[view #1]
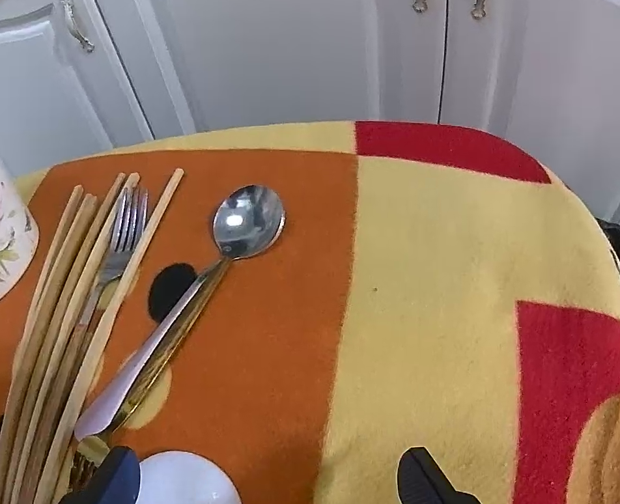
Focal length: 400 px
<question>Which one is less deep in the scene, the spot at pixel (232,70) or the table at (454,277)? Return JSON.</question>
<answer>{"answer": "table at (454,277)"}</answer>
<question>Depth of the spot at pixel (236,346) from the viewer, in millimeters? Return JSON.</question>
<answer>{"answer_mm": 176}</answer>
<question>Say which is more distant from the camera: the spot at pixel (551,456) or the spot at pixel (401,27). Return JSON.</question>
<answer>{"answer": "spot at pixel (401,27)"}</answer>
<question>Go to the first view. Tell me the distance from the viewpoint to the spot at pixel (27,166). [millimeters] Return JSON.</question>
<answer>{"answer_mm": 674}</answer>
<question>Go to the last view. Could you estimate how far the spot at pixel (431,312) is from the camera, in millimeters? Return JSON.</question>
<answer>{"answer_mm": 180}</answer>
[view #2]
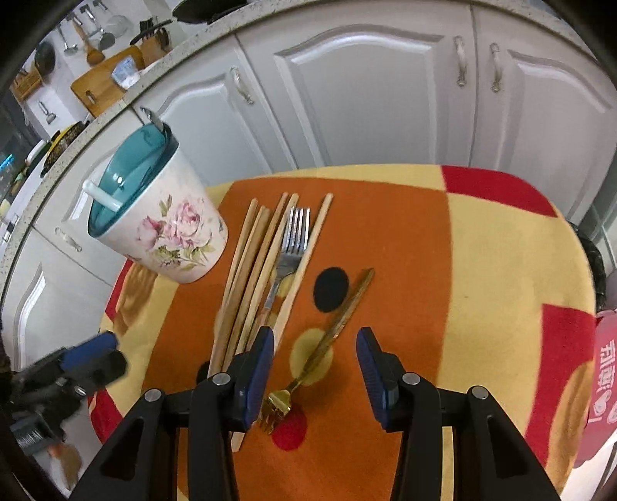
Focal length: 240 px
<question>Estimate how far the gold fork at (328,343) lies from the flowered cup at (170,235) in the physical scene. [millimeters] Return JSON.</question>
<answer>{"answer_mm": 153}</answer>
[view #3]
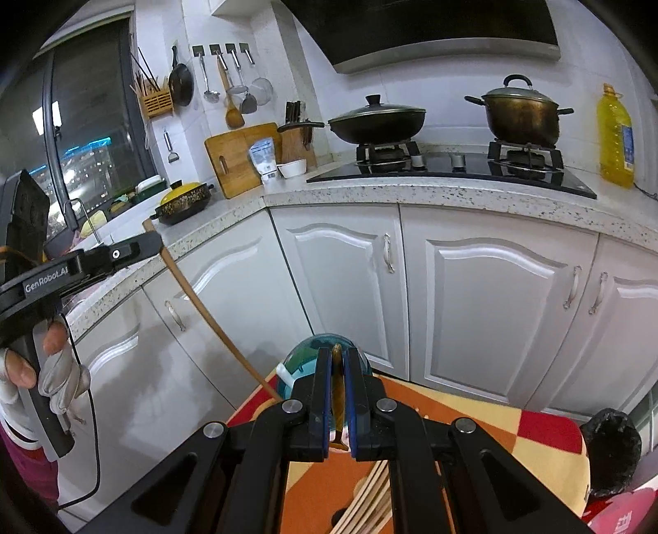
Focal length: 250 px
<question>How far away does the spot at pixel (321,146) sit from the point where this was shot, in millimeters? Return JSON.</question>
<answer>{"answer_mm": 1088}</answer>
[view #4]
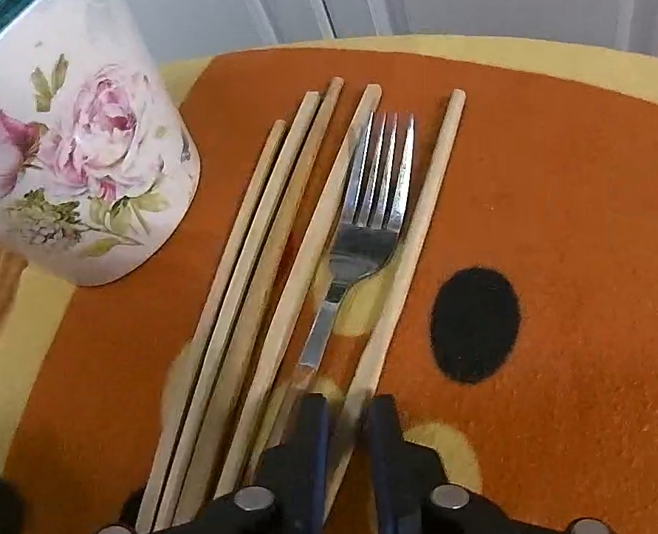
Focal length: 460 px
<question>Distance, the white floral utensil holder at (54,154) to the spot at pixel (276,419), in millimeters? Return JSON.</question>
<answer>{"answer_mm": 109}</answer>
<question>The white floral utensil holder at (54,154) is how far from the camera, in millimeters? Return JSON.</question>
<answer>{"answer_mm": 121}</answer>
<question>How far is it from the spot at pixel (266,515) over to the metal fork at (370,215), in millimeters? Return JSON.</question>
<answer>{"answer_mm": 108}</answer>
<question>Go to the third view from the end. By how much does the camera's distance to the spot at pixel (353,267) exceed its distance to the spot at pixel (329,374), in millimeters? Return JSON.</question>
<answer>{"answer_mm": 34}</answer>
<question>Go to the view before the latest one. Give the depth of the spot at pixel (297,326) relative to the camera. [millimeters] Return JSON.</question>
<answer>{"answer_mm": 1026}</answer>
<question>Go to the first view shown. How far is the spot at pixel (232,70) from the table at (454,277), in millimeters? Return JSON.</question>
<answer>{"answer_mm": 467}</answer>
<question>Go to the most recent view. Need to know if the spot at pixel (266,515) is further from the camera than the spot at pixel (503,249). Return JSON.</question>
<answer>{"answer": false}</answer>
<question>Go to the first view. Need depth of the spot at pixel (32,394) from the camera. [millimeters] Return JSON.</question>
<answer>{"answer_mm": 161}</answer>
